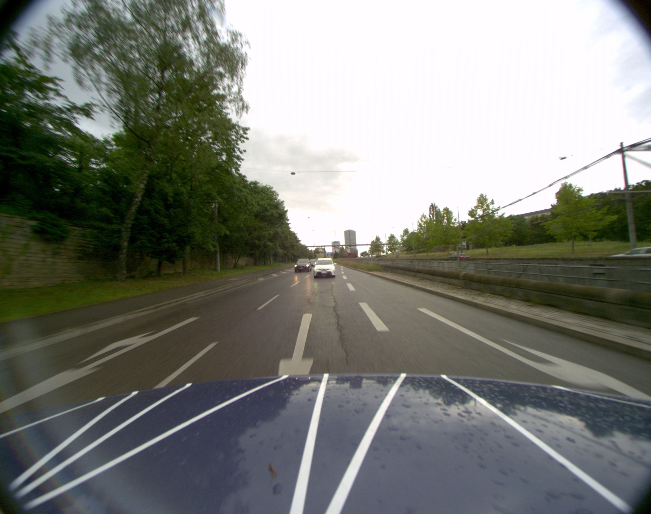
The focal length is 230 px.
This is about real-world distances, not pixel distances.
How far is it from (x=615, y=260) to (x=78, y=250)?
33606 mm

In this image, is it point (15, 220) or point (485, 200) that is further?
point (485, 200)

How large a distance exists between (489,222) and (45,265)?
5572cm

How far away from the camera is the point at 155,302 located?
352 inches

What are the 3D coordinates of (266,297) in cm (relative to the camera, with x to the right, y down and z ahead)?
(-270, 169, 1032)

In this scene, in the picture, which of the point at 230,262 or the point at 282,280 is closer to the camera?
the point at 282,280

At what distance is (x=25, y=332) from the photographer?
5451 mm

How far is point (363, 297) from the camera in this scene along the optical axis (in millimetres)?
9061

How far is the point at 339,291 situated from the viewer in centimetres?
1101

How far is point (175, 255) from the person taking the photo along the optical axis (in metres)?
15.2

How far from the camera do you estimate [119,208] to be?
12.1 meters

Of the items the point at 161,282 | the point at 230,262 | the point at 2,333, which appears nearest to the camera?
the point at 2,333

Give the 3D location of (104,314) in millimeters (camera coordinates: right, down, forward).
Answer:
(-6835, 1686, 7014)

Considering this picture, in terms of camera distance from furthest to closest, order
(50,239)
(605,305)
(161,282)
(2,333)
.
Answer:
(161,282), (50,239), (2,333), (605,305)

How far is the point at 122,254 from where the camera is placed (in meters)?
12.6

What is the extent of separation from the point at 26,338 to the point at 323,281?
12540mm

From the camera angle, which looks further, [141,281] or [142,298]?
[141,281]

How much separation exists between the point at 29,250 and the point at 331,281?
14.7m

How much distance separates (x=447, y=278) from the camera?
1037 centimetres

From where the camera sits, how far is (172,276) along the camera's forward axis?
17.6m

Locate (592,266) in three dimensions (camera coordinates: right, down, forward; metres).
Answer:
(20.18, 0.53, 17.38)

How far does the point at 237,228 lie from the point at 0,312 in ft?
58.4

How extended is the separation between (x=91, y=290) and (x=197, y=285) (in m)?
4.54
